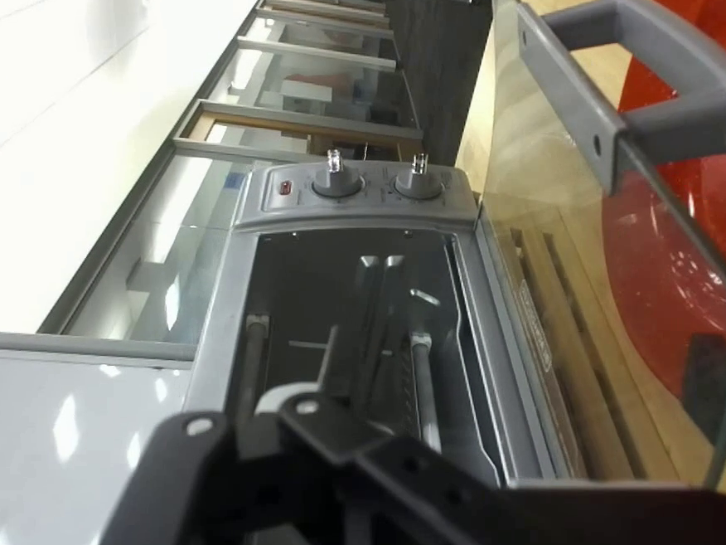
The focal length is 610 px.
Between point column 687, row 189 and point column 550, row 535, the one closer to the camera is point column 550, row 535.
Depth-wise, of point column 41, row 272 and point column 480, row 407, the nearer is point column 480, row 407.
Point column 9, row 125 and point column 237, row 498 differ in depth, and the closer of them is point column 237, row 498.
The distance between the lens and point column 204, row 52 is 679.2 centimeters.
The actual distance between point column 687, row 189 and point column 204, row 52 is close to 716.0 centimeters.
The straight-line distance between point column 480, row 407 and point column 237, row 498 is 22.6 centimeters.
